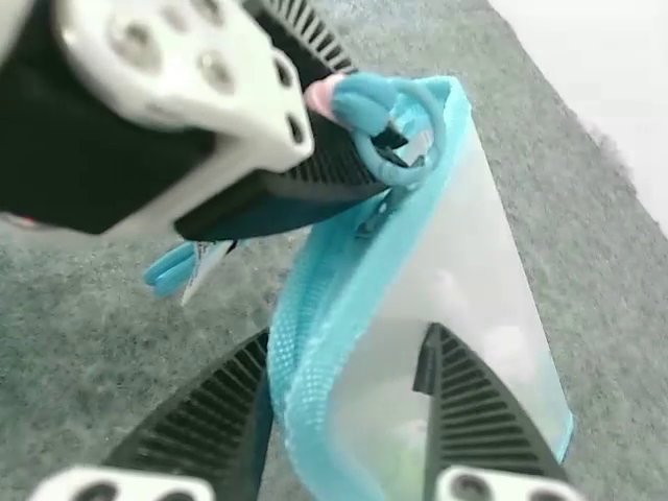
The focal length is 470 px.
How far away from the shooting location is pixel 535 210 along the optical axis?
34.3 cm

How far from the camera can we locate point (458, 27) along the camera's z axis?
0.411m

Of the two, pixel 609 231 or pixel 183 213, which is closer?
pixel 183 213

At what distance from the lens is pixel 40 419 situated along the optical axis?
7.24 inches

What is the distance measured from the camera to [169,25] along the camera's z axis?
0.054m

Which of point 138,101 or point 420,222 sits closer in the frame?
point 138,101

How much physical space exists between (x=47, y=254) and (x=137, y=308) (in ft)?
0.151

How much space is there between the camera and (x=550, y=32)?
1.456 feet

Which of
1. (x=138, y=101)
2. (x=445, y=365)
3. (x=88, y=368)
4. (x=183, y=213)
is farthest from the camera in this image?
(x=88, y=368)

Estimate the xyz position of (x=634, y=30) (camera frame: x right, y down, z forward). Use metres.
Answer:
(0.242, -0.184, 0.391)

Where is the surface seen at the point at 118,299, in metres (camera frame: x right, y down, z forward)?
(-0.101, 0.022, 0.213)

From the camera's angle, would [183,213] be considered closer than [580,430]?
Yes

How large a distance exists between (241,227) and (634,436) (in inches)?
11.94

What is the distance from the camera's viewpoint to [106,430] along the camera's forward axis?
0.190 metres

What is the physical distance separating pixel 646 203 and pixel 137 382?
40.8cm

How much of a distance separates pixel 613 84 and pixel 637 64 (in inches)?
0.96

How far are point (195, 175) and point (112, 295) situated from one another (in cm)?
16.8

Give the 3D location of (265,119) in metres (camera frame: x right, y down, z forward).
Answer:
(-0.011, -0.018, 0.064)

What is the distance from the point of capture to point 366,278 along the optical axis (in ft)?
0.369

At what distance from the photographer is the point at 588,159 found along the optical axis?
39.6cm

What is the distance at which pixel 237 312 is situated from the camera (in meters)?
0.229

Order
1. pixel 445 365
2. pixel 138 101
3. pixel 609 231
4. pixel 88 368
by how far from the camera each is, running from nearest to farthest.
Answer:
pixel 138 101
pixel 445 365
pixel 88 368
pixel 609 231
